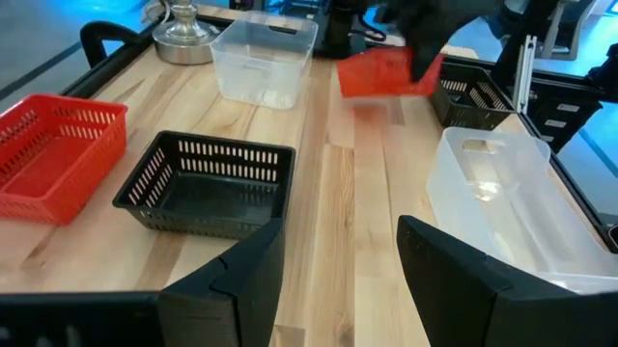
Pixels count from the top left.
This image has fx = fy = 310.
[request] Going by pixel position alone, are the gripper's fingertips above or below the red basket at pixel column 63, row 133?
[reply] In the image, the gripper's fingertips are below the red basket at pixel column 63, row 133.
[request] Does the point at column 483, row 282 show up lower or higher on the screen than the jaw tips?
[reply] In the frame, the point at column 483, row 282 appears lower than the jaw tips.
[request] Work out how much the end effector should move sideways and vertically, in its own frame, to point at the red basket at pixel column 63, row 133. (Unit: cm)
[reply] In gripper coordinates, pointing the fingers straight at the red basket at pixel column 63, row 133 calls for a shift of 32.9cm to the left and 2.7cm down.
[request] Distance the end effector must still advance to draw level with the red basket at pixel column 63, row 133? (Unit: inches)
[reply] 11.5in more.
